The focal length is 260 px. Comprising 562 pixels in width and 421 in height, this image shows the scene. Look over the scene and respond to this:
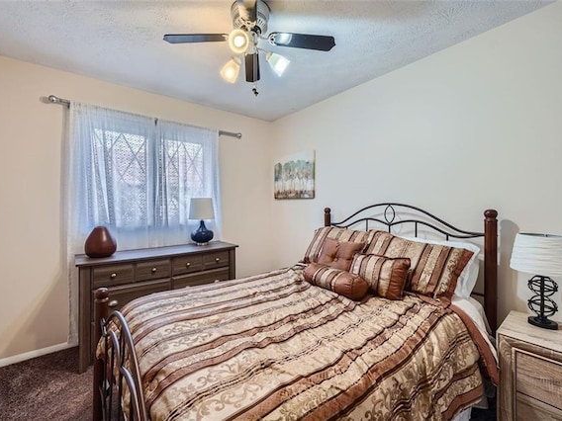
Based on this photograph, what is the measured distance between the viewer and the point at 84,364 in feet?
6.69

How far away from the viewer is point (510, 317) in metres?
1.66

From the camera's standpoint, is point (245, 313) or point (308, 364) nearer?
point (308, 364)

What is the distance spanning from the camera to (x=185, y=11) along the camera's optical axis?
167 cm

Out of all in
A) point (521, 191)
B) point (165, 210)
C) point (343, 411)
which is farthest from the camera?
point (165, 210)

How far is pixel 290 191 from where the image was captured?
361 centimetres

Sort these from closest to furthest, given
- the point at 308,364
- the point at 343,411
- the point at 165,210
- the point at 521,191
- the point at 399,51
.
the point at 343,411, the point at 308,364, the point at 521,191, the point at 399,51, the point at 165,210

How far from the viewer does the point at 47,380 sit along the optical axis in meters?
1.95

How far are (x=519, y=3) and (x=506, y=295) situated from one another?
191cm

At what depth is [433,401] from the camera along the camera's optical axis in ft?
3.84

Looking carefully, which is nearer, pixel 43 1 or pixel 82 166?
pixel 43 1

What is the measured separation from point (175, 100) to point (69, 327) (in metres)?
2.60

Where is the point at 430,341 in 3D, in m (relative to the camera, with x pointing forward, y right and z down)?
(1.32, 0.73, 0.65)

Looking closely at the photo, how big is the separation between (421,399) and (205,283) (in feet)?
7.12

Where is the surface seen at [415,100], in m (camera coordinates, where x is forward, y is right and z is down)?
(2.38, 1.19, -0.98)

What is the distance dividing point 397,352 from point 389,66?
237cm

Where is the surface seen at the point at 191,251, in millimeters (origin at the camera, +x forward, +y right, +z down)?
(2680, -930, 424)

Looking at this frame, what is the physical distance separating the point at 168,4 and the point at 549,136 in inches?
100

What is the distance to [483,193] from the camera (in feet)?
6.55

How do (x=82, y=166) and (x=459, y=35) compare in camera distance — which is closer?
(x=459, y=35)

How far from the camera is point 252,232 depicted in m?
3.78

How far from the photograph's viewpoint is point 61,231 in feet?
7.88

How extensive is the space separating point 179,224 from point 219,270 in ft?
2.43
